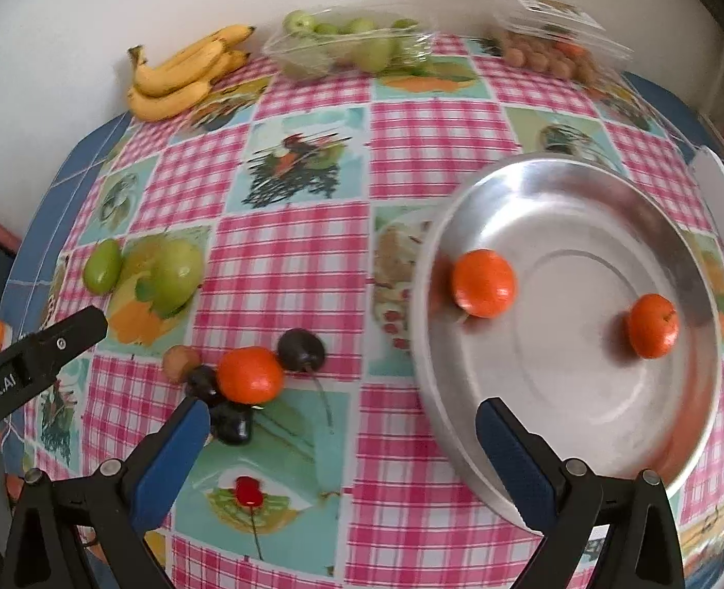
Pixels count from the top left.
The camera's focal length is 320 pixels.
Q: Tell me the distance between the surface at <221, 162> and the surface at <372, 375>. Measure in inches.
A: Roughly 9.7 inches in a straight line.
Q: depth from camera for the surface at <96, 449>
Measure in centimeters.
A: I'd estimate 17.4 centimeters.
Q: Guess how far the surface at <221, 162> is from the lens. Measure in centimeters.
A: I'd estimate 27.1 centimeters.
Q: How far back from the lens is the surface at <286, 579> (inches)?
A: 5.0 inches, roughly.
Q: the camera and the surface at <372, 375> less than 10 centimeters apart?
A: No
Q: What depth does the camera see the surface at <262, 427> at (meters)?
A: It's about 0.171 meters away.
